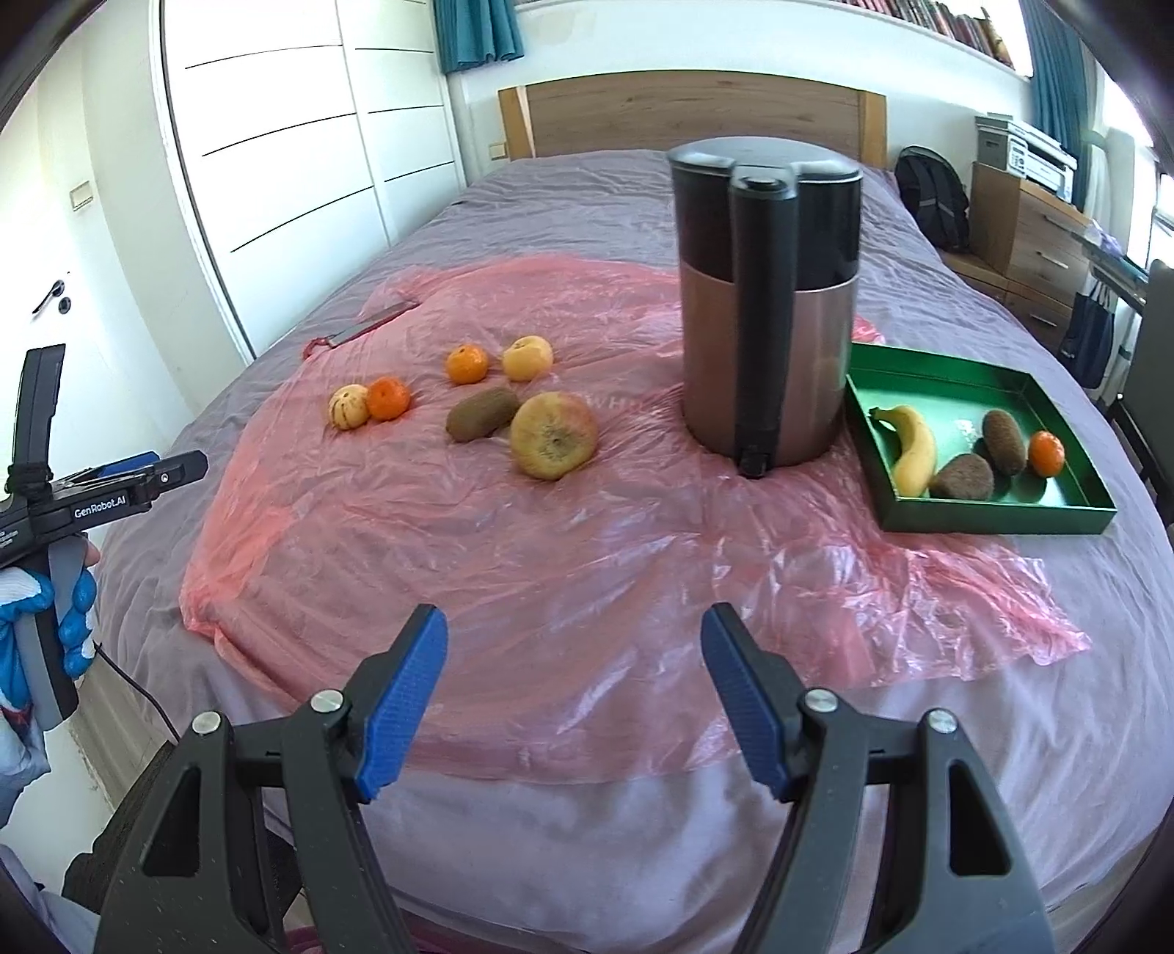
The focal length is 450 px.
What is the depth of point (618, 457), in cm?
35.4
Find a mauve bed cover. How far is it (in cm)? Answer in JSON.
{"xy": [662, 862], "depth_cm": 15.9}
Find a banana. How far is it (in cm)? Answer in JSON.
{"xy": [915, 468], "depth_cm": 26.6}
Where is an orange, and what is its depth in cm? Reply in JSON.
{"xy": [467, 365], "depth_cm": 45.7}
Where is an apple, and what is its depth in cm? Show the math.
Pixel: (552, 432)
Endpoints: (513, 457), (591, 410)
Span in the image = sqrt((591 - 513)^2 + (457 - 410)^2) = 91 px
Real span: about 7.0 cm
Depth = focal length * real span / span in the image = 450 * 7.0 / 91 = 34.6 cm
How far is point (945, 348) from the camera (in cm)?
40.0
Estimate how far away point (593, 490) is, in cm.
32.5
